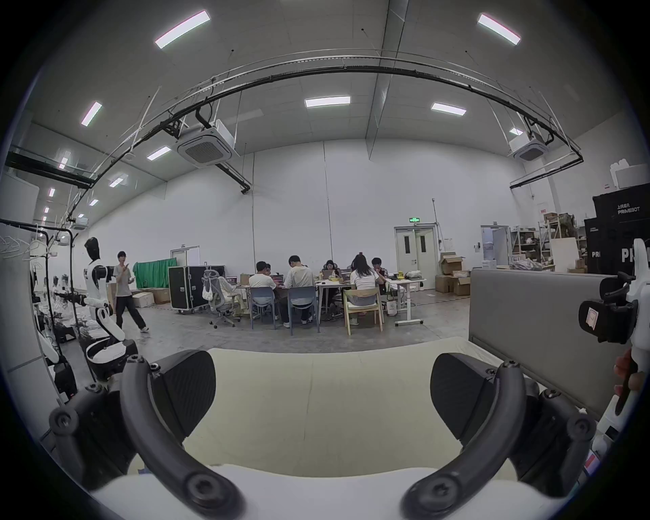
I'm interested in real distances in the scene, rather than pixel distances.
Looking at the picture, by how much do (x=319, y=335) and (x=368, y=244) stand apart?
3.75 m

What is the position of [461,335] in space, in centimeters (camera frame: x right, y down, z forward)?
(189.5, 103.6, 212.0)

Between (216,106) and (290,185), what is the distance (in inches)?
138.89

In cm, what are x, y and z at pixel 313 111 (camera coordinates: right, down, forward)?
(-33.3, -432.8, 449.9)

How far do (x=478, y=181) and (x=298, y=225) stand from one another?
7.35 m

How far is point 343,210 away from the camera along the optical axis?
599.4cm

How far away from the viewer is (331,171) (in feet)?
19.80

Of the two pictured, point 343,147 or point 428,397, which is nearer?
point 428,397

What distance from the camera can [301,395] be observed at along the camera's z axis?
782 mm

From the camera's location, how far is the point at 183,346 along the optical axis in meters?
2.27

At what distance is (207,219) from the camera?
248.04 inches

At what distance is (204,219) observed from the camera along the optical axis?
630.7 cm

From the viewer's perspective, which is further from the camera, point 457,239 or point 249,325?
point 457,239

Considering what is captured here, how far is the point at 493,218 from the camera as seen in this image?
5.68 meters

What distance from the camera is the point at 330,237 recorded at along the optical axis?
19.697ft

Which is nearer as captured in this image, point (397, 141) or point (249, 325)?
point (249, 325)

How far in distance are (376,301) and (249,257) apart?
4699 mm
